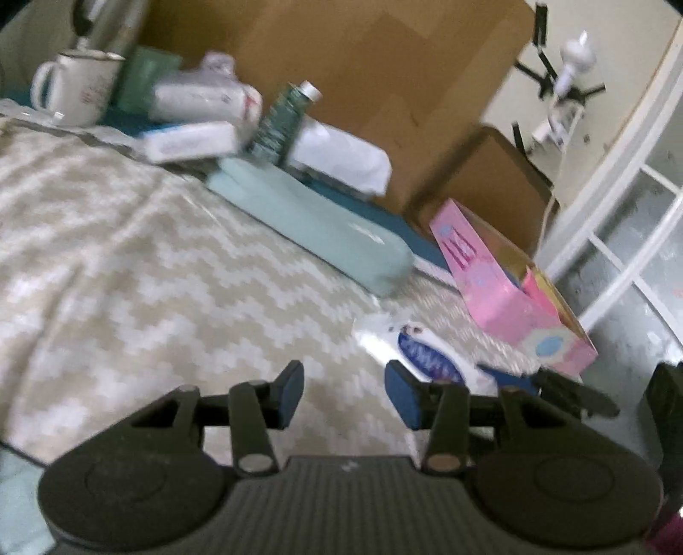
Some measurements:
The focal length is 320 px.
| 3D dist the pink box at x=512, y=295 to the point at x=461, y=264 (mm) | 115 |
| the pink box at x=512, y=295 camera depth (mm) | 341 |
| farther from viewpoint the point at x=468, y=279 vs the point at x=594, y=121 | point at x=594, y=121 |
